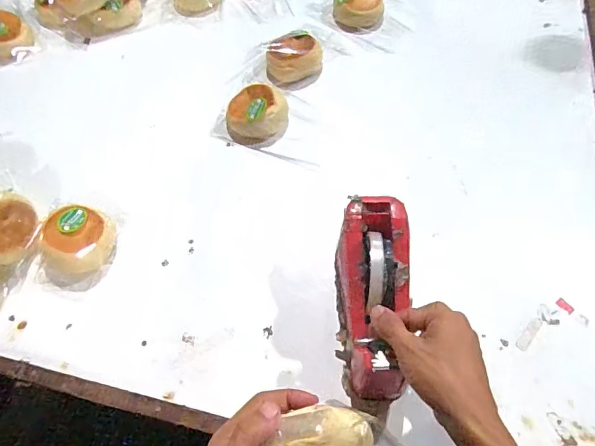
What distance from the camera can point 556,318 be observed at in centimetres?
49.2

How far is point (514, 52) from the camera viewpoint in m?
0.701

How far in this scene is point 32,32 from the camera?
0.705 meters

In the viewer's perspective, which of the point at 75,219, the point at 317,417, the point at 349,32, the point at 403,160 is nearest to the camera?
the point at 317,417

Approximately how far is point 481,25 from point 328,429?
0.722 metres

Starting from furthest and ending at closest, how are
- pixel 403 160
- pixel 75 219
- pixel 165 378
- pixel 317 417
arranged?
pixel 403 160
pixel 75 219
pixel 165 378
pixel 317 417

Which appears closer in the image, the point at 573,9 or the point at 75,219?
the point at 75,219

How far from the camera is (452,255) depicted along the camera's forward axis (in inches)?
21.71

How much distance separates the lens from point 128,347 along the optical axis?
485mm

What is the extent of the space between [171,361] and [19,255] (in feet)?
0.779

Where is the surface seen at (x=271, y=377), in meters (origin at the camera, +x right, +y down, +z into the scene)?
(-0.030, 0.177, 0.474)

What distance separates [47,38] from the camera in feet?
2.326

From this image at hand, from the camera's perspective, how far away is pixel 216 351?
486mm

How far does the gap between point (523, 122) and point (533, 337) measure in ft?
1.117

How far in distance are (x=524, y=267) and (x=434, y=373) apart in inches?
11.13

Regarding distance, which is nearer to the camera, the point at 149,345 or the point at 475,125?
the point at 149,345

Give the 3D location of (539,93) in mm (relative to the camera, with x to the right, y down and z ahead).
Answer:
(390, -209, 667)

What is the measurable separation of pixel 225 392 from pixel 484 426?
273 mm

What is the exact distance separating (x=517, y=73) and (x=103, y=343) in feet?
2.399

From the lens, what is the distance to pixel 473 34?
71.5cm

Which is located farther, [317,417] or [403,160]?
[403,160]

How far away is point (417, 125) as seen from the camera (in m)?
0.657

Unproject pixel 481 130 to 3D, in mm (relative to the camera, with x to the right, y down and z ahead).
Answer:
(291, -146, 652)
